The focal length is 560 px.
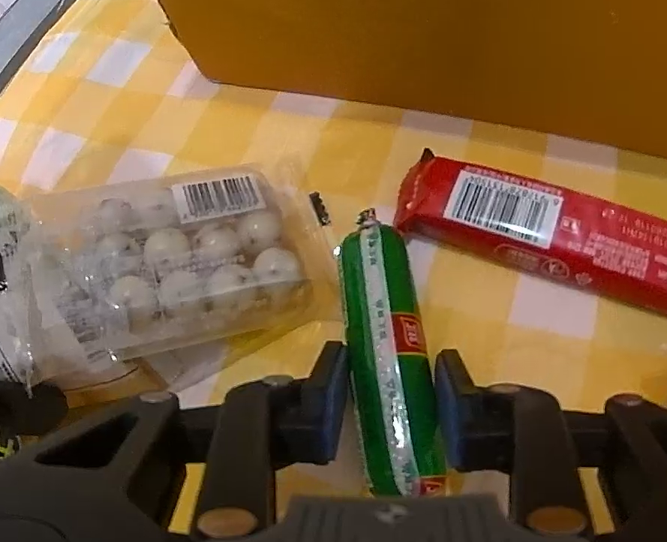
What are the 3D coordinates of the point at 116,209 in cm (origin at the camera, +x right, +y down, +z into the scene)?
(-6.7, -1.8, 16.4)

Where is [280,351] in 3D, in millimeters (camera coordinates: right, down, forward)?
(-17, 26, 177)

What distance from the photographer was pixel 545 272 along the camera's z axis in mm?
163

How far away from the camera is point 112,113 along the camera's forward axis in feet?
0.787

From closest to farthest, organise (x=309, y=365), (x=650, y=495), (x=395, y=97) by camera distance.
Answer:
1. (x=650, y=495)
2. (x=309, y=365)
3. (x=395, y=97)

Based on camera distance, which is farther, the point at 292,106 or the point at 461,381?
the point at 292,106

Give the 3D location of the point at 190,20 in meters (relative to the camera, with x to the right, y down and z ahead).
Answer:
(-0.058, -0.095, 0.198)

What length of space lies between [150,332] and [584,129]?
0.159 meters

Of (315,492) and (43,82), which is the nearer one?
(315,492)

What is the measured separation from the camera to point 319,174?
0.661 feet

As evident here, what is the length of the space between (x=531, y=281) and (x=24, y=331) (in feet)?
0.506

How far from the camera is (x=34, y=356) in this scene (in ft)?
0.485

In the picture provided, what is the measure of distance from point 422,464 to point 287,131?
13.8 centimetres

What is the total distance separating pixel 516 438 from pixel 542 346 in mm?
88

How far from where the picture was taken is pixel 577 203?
0.519 feet

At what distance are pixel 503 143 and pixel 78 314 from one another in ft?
0.498

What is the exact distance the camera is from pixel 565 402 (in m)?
0.151

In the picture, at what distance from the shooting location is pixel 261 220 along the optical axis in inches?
6.95

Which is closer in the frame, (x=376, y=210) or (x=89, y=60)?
(x=376, y=210)

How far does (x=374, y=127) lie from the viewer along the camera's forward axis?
0.205m

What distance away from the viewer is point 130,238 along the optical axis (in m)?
0.162

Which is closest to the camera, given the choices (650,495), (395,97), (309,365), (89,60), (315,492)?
(650,495)

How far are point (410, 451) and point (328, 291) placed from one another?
0.070 meters
